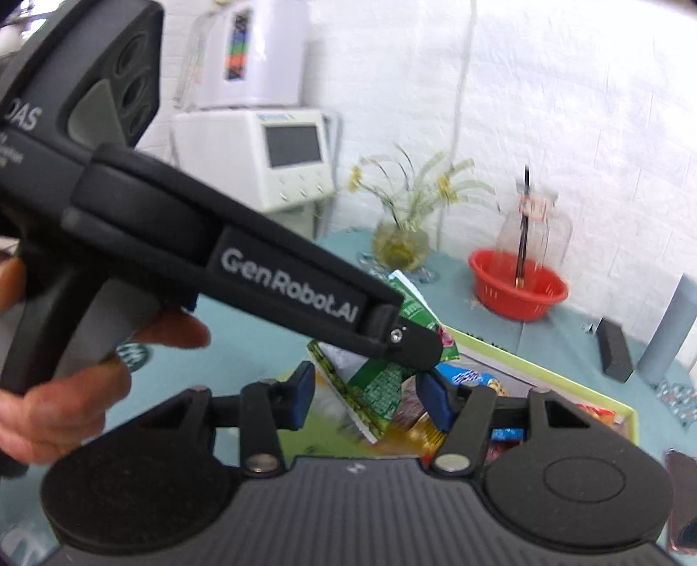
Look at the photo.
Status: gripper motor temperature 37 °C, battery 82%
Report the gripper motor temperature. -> The gripper motor temperature is 37 °C.
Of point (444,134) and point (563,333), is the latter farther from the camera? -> No.
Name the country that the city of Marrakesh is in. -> Morocco
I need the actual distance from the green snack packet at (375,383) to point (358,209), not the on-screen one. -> Best guess: 68 cm.
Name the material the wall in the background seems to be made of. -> White-painted brick
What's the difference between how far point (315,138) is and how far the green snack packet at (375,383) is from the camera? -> Roughly 56 cm.
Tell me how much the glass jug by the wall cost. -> I can't tell what the jug cost from a photo.
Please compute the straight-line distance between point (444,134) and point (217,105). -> Around 53 cm.
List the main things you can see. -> A gripper, a hand, snack packets in a box, a vase of flowers, a red basket, a glass jug and a white appliance.
